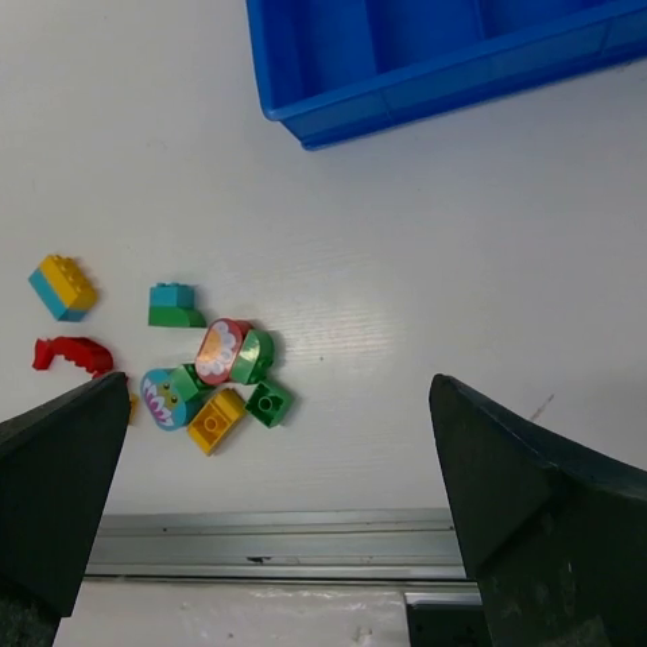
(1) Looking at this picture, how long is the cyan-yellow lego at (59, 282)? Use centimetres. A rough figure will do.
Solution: 7
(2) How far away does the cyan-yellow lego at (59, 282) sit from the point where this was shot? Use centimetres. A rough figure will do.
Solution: 56
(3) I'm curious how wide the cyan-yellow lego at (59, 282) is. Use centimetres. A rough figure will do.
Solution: 5
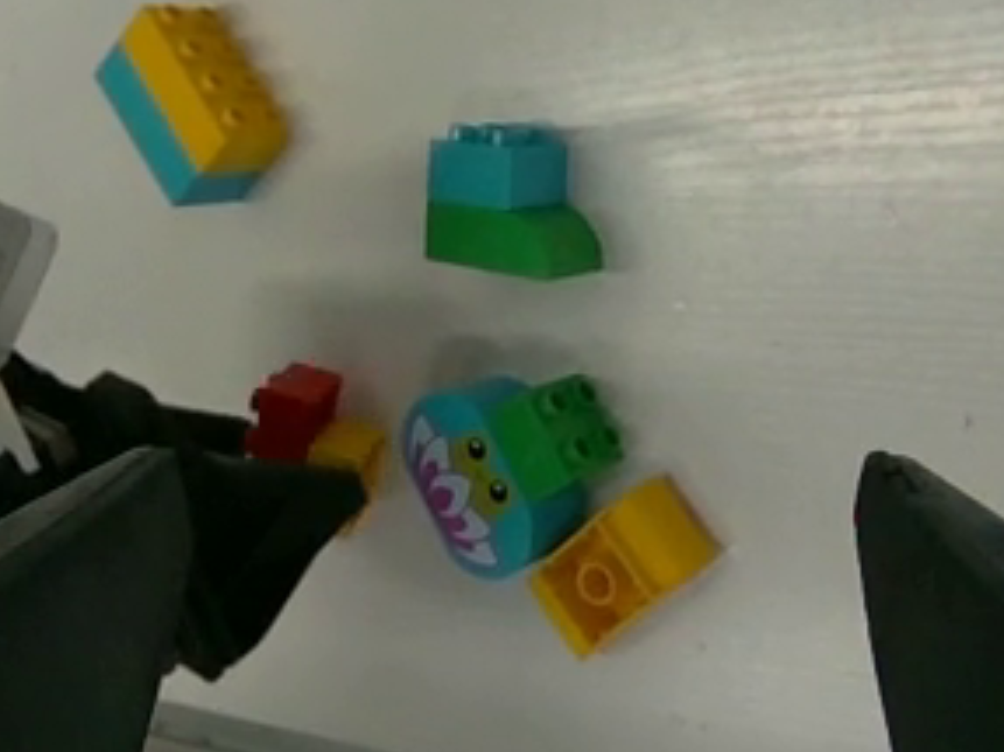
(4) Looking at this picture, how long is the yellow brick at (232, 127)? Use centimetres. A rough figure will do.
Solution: 7
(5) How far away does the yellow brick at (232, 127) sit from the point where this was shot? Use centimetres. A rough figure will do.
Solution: 48
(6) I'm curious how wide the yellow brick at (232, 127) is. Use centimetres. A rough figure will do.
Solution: 4
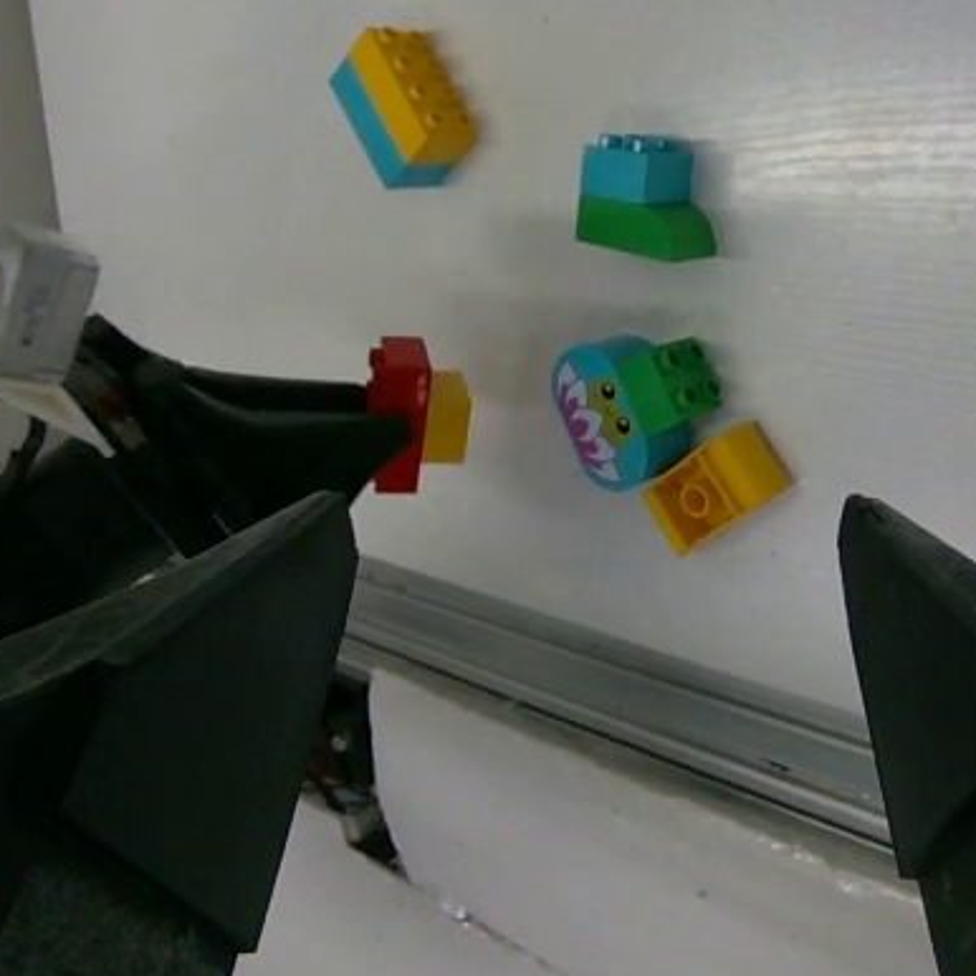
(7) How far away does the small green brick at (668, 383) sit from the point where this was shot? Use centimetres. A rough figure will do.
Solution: 39
